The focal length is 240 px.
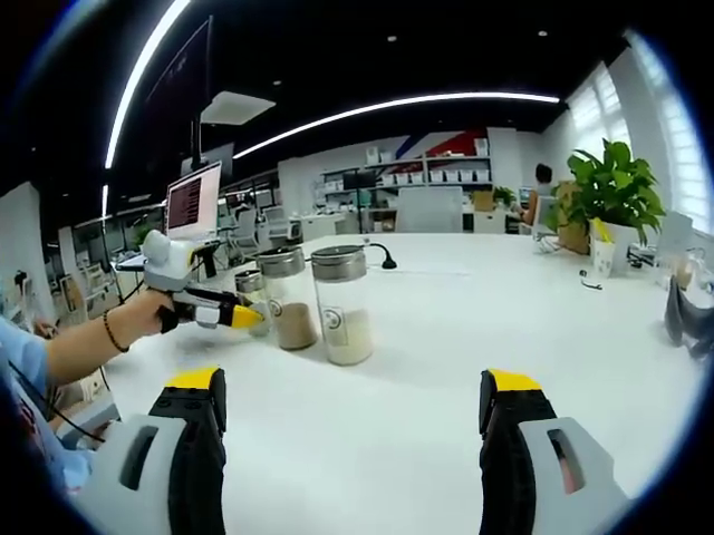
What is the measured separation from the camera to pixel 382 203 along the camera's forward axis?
5379mm

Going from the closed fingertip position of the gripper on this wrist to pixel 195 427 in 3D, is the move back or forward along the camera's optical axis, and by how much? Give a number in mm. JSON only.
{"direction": "back", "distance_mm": 75}

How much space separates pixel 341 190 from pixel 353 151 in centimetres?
104.0

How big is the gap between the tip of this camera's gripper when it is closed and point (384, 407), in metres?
0.09

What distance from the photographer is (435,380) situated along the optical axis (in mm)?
202

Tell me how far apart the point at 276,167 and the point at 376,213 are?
282.0cm

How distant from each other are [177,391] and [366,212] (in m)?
5.20

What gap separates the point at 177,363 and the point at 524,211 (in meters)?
3.07

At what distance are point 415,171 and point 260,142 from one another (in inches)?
131.91

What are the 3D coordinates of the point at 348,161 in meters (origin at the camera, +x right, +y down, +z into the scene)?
(-0.143, -2.516, 5.228)

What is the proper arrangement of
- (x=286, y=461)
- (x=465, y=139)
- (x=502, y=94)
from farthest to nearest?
(x=465, y=139) > (x=502, y=94) > (x=286, y=461)

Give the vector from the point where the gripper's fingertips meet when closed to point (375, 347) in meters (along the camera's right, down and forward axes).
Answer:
(0.014, 0.042, 0.145)

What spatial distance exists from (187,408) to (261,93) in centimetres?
338.7

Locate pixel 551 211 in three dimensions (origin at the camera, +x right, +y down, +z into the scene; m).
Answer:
(0.689, -0.194, 0.592)

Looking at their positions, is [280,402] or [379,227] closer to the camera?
[280,402]

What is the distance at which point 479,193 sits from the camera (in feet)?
8.25

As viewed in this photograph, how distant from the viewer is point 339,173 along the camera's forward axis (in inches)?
207.75

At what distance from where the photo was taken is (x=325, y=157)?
5302 millimetres

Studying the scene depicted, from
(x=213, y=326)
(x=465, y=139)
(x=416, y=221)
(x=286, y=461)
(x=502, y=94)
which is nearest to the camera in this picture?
(x=286, y=461)

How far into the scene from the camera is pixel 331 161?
5.29 m

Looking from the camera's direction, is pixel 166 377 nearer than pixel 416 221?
Yes

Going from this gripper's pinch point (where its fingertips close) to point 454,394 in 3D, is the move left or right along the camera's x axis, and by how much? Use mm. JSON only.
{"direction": "right", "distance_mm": 80}

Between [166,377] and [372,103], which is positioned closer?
[166,377]

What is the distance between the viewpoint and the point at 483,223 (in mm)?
2516

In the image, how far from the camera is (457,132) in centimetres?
417.3

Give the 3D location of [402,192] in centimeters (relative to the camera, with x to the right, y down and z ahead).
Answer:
(33.2, -51.9, 156.8)

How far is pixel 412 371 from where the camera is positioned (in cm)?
22.1
